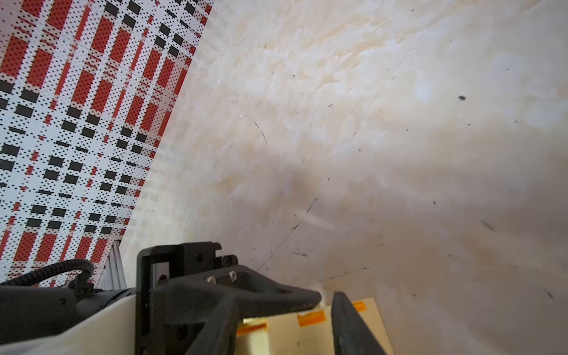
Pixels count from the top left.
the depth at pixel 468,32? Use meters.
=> 0.156 metres.
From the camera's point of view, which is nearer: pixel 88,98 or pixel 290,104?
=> Pixel 290,104.
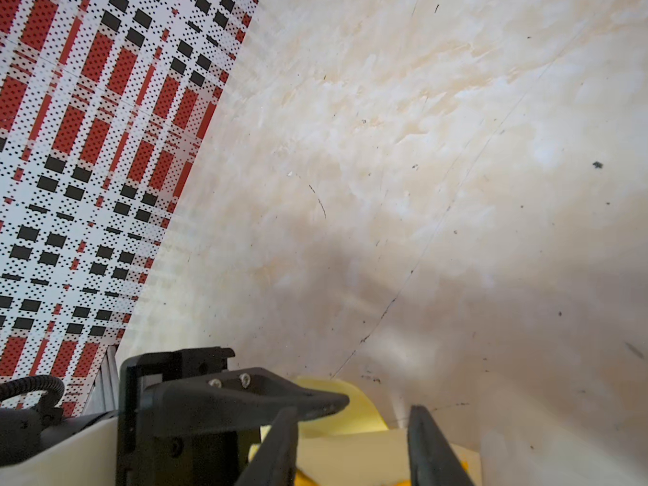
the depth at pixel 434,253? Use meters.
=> 0.191 metres.
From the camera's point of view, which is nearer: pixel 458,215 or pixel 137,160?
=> Pixel 458,215.
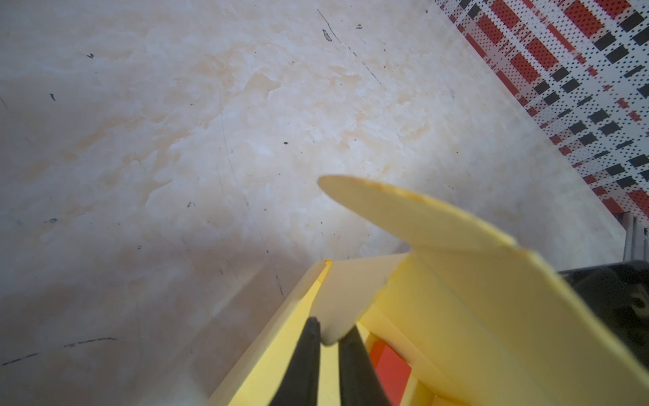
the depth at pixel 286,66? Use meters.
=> 0.277 metres.
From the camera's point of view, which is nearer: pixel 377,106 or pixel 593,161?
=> Pixel 377,106.
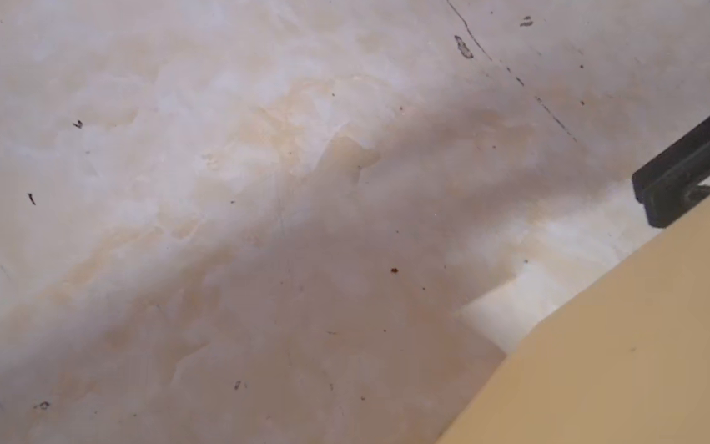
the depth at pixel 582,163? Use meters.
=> 0.398 metres.
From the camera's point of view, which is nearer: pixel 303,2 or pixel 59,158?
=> Pixel 59,158.
